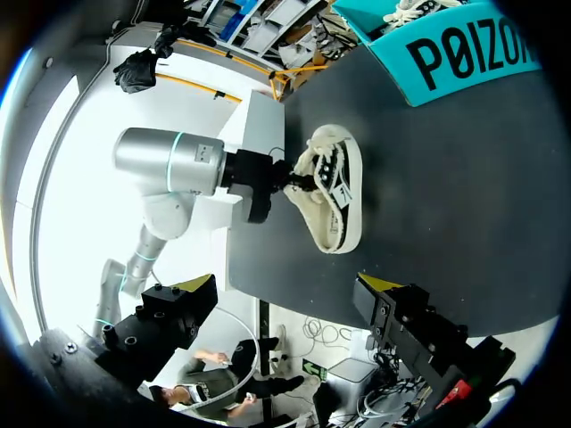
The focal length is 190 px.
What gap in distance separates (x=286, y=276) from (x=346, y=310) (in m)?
0.19

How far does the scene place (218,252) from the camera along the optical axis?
4.460 feet

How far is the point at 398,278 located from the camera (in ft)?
0.78

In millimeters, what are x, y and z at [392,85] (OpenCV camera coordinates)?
(215, -260, 277)

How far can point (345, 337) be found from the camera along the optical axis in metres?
1.01

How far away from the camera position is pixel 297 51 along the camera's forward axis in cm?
176.7

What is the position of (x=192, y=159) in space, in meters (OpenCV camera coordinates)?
(-0.133, -0.074, 0.233)

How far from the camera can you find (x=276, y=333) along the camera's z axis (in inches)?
62.14

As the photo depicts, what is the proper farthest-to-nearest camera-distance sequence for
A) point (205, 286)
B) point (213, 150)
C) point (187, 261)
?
point (187, 261) > point (213, 150) > point (205, 286)

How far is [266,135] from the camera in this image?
0.53 metres

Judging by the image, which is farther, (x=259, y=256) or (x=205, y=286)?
(x=259, y=256)

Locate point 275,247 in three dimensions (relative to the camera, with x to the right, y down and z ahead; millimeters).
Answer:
(-33, 98, 515)

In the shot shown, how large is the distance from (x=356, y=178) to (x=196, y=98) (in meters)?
2.10

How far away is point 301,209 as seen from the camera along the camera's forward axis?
0.33 meters

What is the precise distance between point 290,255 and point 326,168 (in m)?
0.25

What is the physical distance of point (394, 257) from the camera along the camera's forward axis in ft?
0.82

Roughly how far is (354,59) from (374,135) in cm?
27.7

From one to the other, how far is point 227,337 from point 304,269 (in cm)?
165.6

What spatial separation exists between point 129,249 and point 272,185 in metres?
1.55

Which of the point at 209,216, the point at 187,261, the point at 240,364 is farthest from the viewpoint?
the point at 209,216

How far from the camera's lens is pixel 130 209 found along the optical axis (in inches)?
46.19

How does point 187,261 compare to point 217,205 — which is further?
point 217,205
